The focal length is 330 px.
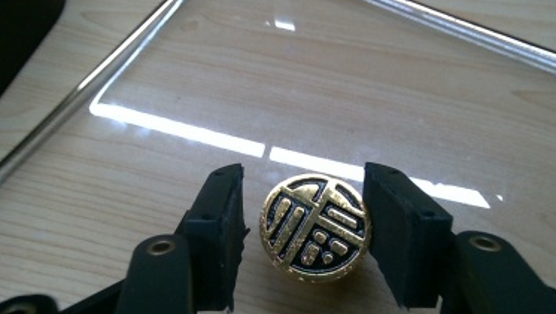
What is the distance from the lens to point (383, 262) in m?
0.08

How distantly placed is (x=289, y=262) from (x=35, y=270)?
4.04 inches

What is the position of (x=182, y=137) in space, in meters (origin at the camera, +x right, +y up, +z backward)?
(-0.042, 0.008, -0.141)

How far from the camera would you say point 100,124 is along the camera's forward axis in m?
0.15

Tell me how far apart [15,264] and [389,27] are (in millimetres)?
192

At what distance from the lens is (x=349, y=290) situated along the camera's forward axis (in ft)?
0.37

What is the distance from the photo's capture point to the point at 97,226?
126 mm

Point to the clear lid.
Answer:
[349,82]

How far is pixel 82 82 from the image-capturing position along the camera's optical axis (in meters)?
0.16

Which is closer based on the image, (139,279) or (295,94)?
(139,279)

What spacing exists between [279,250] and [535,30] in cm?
16.8

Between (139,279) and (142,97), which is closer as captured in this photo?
(139,279)

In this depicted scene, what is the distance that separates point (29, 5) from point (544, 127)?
0.24 metres

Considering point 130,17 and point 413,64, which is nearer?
point 413,64

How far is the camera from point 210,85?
0.15 meters

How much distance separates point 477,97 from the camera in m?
0.14

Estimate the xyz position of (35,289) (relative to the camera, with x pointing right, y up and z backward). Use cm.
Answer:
(-9.0, -4.9, -11.7)

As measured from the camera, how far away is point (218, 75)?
15.5 cm
